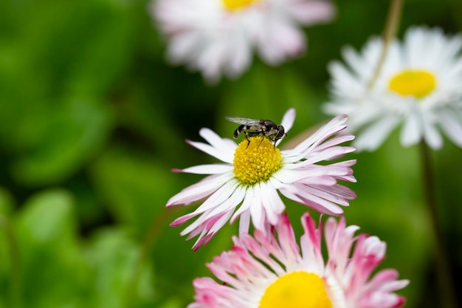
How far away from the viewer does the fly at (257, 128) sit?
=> About 0.135 m
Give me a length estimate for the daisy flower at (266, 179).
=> About 0.024 m
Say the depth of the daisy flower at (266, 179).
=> About 0.130 m
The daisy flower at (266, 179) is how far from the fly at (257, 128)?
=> About 0.008 m
